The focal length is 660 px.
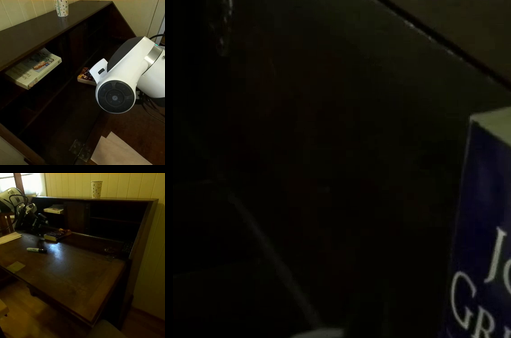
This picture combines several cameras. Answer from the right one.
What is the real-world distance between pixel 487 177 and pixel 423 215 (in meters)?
0.11

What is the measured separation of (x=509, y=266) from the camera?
0.20 m

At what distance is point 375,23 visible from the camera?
1.087 ft

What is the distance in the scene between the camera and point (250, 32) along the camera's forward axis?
1.651ft

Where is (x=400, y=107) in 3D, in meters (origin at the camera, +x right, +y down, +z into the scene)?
(0.029, -0.030, 0.321)

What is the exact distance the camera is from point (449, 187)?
0.29m

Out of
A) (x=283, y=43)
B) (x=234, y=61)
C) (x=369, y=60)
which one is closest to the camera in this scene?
(x=369, y=60)

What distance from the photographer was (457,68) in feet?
0.90

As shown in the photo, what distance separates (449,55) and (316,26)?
138mm

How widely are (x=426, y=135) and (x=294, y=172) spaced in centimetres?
17.9

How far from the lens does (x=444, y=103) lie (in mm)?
285

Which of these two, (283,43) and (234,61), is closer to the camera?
(283,43)

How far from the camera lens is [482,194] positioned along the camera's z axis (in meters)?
0.21

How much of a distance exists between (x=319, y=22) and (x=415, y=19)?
10.0cm

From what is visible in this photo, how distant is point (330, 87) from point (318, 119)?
0.03 m

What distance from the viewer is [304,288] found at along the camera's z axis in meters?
0.48

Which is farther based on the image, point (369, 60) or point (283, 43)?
point (283, 43)

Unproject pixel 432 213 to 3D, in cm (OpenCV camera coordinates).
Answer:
(4.3, 2.1, 30.7)

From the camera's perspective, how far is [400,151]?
32.7 cm

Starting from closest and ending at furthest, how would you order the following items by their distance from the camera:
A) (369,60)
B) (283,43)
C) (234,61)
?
(369,60), (283,43), (234,61)

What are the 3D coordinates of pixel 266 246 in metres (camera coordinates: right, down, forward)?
(-0.057, 0.061, 0.529)

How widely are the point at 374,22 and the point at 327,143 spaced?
0.316 feet
